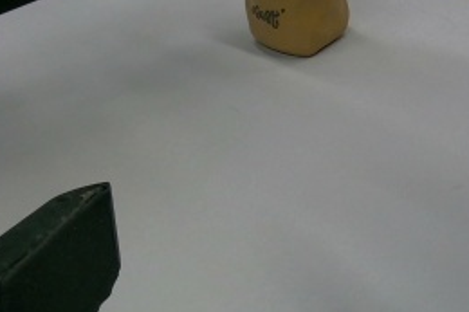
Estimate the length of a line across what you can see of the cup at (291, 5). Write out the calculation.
Real size ≈ 7.9 cm
Edge pixels: (246, 5), (347, 5)
Size in pixels = 347 − 246 = 101 px
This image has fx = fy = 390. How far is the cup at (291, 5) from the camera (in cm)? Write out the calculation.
Distance = focal length × real size ÷ size in pixels = 390 × 7.9 ÷ 101 = 30.5 cm
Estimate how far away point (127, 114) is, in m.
0.29
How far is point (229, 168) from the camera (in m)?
0.23
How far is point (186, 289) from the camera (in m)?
0.18
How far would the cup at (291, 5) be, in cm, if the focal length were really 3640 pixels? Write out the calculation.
Distance = focal length × real size ÷ size in pixels = 3640 × 7.9 ÷ 101 = 284.7 cm
